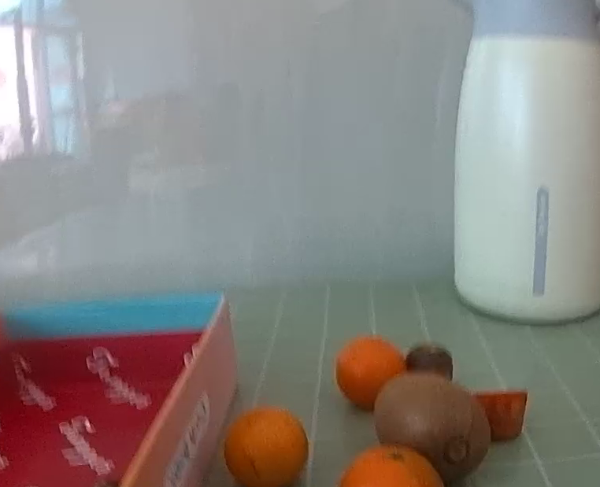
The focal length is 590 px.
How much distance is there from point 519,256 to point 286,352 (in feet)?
0.57

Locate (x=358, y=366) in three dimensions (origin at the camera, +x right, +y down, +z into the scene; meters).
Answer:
(0.030, 0.064, 0.302)

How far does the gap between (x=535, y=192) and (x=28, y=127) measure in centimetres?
47.0

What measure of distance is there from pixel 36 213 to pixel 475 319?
1.429 ft

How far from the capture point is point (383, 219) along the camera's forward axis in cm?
53.0

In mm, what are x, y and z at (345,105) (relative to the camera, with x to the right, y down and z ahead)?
(37, -123, 512)

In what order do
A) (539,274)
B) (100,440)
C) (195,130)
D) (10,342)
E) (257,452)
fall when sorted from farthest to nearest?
1. (195,130)
2. (539,274)
3. (10,342)
4. (100,440)
5. (257,452)

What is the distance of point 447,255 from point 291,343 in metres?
0.20

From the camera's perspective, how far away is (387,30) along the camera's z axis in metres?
0.49

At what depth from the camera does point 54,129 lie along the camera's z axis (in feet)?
1.79

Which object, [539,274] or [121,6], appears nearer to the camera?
[539,274]

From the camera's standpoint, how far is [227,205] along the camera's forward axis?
543 millimetres

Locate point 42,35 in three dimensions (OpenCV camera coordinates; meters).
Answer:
(-0.257, -0.217, 0.524)

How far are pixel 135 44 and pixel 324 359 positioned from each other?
13.61 inches

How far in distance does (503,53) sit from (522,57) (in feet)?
0.05

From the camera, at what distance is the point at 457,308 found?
0.44 m

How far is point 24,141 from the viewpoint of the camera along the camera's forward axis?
21.64 inches

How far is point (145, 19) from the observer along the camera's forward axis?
513mm

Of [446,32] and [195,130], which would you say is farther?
[195,130]

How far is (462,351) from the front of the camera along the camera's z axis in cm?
37.0

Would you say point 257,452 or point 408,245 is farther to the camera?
point 408,245

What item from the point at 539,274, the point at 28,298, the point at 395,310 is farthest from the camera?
the point at 28,298

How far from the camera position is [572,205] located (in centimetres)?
37.8
